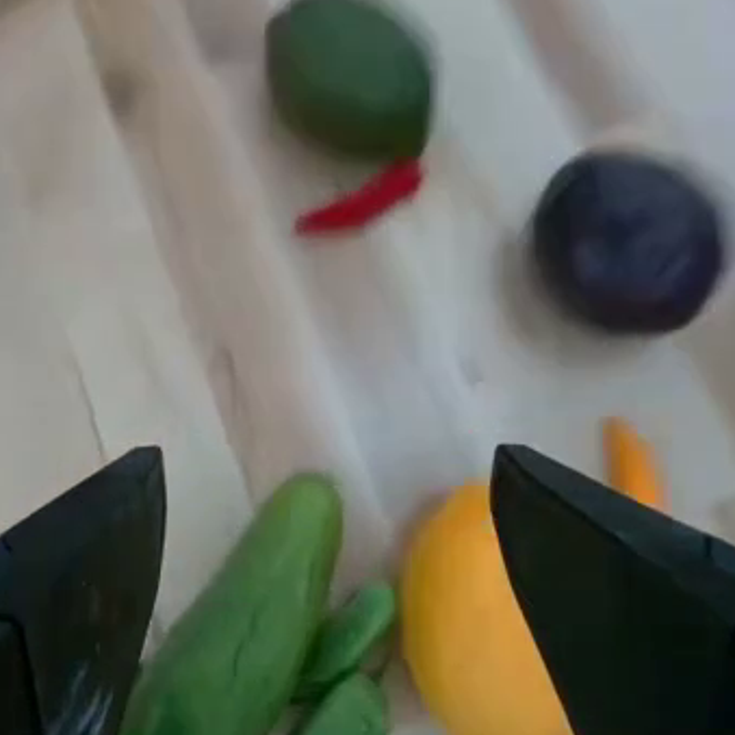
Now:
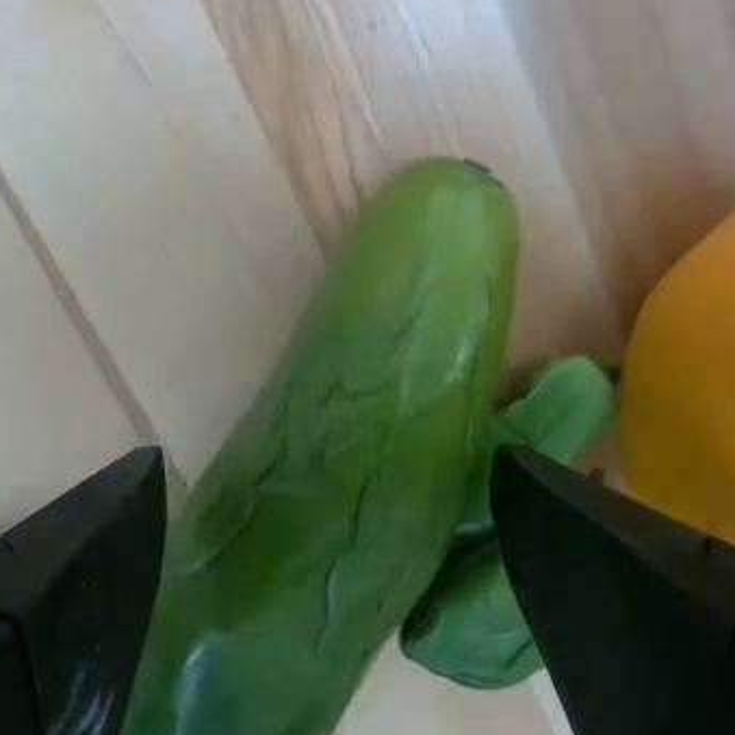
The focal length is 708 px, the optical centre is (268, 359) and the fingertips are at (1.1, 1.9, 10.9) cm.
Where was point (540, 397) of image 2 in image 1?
[362, 598]
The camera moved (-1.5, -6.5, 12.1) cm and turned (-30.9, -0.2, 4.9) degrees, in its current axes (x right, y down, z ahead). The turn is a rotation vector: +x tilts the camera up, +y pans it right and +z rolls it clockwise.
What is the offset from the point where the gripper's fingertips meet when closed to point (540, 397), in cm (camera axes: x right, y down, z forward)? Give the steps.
Match in image 1: (362, 598)
Lens distortion: small
Corrected for the turn = (362, 598) rotated by (30.9, 0.2, -4.9) degrees = (365, 197)
Shift in y = 197 − 397 = -200 px
Pixels from centre = 197 − 359 = -162 px
Depth = (focal length × move down − pixels from centre × move ahead) / shift = (708 × (-6.5) − (-162) × 12.1) / (-200) = (-4602 − (-1960.2)) / (-200) = -2641.8 / (-200) = 13.2 cm
Right of the camera = (x − centre x) × depth / focal length = (540 − 268) × 13.2 / 708 = 5.1 cm
Down from the camera = (y − centre y) × depth / focal length = (397 − 359) × 13.2 / 708 = 0.7 cm
From the fingertips = (right, down, depth) − fingertips = (5.1, 0.7, 13.2) − (1.1, 1.9, 10.9) = (4.0, -1.2, 2.3) cm
Between the fingers? no
